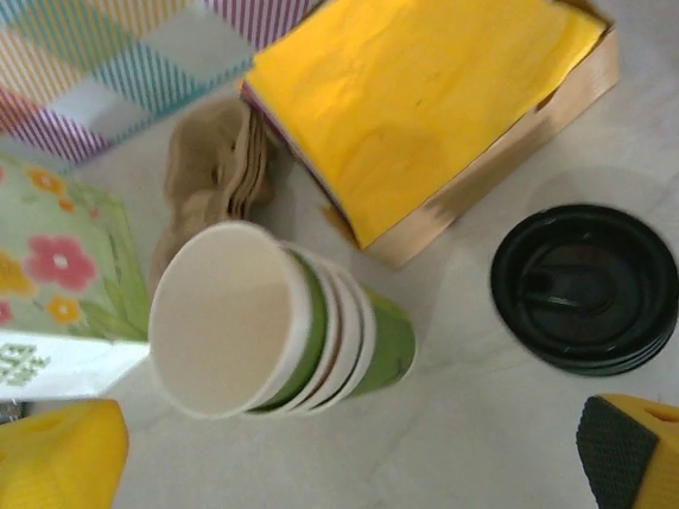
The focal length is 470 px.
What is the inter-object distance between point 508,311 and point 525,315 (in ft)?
0.035

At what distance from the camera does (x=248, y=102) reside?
39.7 cm

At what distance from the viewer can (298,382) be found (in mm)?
213

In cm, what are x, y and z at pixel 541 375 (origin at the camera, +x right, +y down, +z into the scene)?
(12.9, 7.7, 29.4)

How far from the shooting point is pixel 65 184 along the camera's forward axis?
1.643 feet

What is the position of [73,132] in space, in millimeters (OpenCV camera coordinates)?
(-352, -162, 614)

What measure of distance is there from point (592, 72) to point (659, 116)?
0.055m

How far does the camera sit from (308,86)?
0.381 meters

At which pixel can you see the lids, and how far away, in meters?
(585, 287), 0.257 meters

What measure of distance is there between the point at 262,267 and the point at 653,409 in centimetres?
17.7

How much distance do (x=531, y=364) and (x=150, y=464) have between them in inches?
14.48

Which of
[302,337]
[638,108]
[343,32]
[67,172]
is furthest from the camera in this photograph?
[67,172]

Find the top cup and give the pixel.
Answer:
(281,323)

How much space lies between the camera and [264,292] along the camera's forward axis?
9.14 inches

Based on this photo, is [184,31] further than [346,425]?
Yes

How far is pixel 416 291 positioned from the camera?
13.79 inches

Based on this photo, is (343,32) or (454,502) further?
(343,32)

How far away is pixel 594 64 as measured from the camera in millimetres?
274

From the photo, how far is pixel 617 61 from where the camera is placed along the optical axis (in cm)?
28.7
